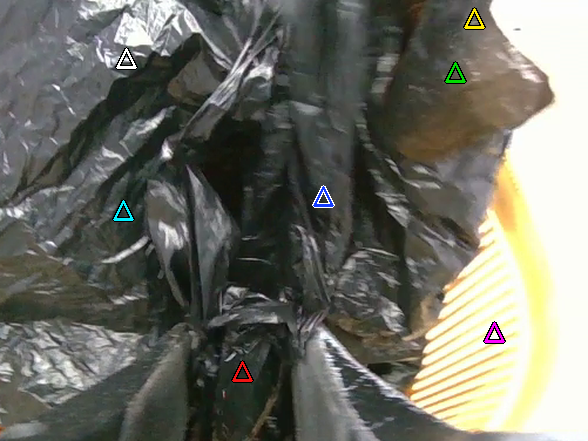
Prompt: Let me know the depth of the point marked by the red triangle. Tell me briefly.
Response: About 12.7 cm from the camera.

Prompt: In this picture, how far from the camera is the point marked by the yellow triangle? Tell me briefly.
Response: 11.6 cm, roughly.

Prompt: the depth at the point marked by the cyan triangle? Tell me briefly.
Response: Around 12.8 cm.

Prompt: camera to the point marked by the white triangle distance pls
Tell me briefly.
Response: About 11.9 cm.

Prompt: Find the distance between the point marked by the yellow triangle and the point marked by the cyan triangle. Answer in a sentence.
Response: I'd say 9.5 cm.

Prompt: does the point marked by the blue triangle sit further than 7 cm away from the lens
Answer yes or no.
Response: Yes

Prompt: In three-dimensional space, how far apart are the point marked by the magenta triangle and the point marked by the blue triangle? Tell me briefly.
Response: Best guess: 11.8 cm.

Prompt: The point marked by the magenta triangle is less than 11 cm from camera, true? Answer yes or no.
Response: No

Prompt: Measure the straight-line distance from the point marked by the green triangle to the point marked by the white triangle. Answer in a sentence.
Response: I get 7.8 cm.

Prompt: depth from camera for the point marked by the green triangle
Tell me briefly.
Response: 12.2 cm or so.

